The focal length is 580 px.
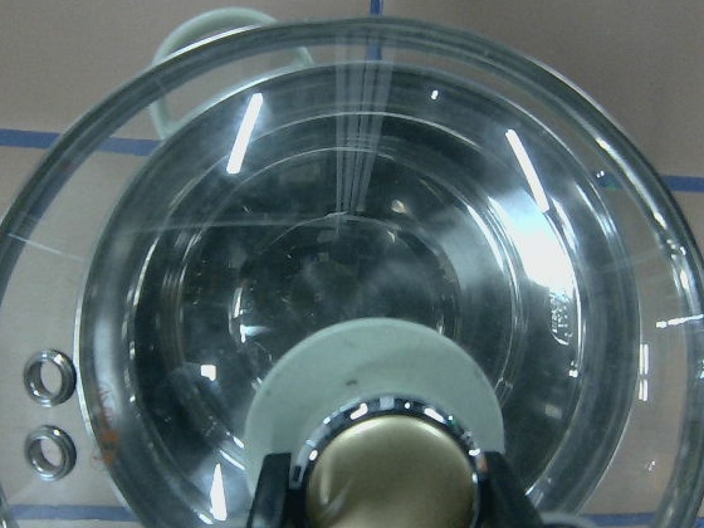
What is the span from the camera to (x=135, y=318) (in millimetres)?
245

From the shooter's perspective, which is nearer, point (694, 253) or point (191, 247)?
point (694, 253)

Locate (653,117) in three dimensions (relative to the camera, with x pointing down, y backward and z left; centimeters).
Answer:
(-9.4, -38.0, -19.3)

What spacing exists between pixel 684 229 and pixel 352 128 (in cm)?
13.4

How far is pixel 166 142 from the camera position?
0.220 metres

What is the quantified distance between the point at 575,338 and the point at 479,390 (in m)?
0.103

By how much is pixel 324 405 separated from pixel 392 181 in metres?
0.150

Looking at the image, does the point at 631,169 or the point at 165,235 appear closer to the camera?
the point at 631,169

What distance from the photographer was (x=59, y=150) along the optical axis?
0.184 metres

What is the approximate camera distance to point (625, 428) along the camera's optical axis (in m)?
0.237

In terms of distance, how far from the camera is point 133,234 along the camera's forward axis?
22.9 centimetres

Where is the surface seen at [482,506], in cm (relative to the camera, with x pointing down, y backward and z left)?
(6.0, -14.3, -3.2)

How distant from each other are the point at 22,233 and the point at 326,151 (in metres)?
0.133

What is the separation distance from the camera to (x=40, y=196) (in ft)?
0.600

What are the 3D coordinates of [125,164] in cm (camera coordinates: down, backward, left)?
(-6.0, -34.9, 13.7)

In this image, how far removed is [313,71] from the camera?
22.6 centimetres

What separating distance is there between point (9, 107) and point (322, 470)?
31.8 centimetres

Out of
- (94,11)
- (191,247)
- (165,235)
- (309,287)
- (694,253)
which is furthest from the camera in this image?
(94,11)

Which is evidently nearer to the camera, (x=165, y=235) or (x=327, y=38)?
(x=327, y=38)

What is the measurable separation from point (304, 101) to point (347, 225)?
0.080 meters

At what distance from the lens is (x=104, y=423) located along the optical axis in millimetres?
228

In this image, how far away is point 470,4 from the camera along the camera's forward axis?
1.187ft

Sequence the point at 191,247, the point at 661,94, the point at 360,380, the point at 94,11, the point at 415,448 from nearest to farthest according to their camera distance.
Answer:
the point at 415,448
the point at 360,380
the point at 191,247
the point at 94,11
the point at 661,94
